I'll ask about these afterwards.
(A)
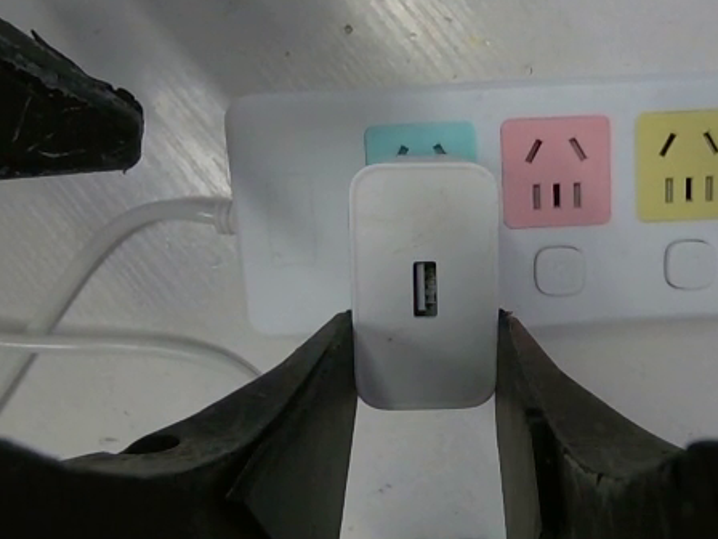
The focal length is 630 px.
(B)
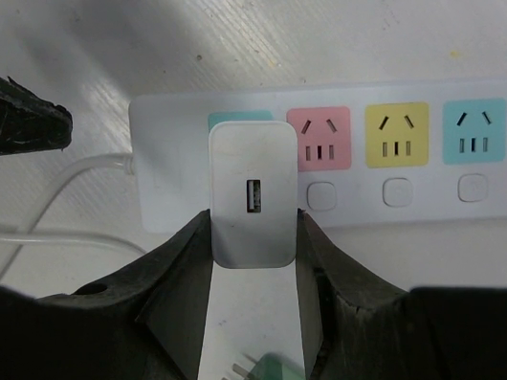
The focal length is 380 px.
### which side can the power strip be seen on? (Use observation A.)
Right

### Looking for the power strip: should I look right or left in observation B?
Right

